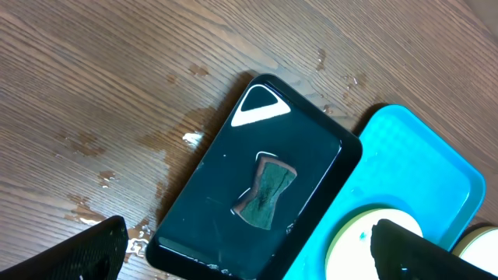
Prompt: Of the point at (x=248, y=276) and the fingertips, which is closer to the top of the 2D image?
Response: the fingertips

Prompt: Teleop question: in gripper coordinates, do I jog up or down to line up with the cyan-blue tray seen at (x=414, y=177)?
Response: down

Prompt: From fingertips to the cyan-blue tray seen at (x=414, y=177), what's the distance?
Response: 43.1 cm

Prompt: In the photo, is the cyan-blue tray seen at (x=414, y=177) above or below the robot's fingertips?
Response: above

